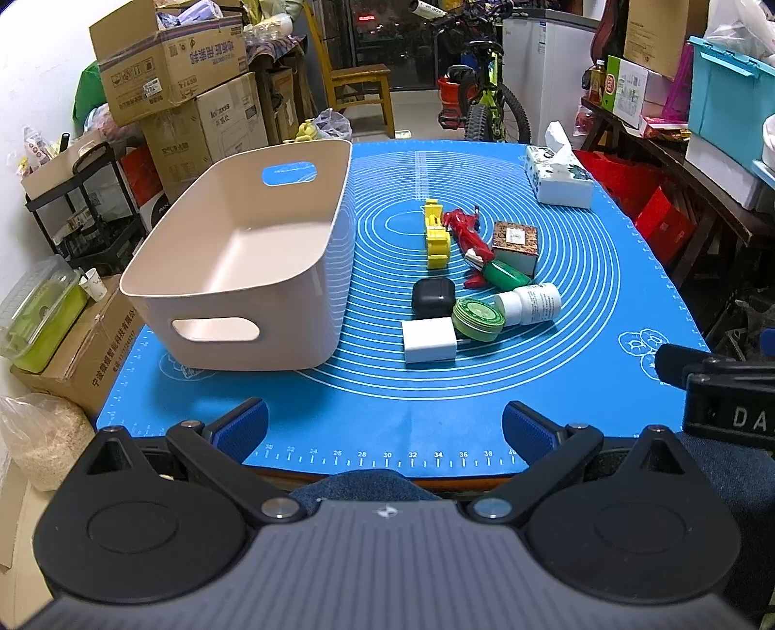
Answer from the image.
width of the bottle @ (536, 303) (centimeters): 3.5
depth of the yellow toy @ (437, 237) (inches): 15.0
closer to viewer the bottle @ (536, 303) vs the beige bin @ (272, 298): beige bin
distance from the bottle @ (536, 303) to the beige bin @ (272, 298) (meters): 0.230
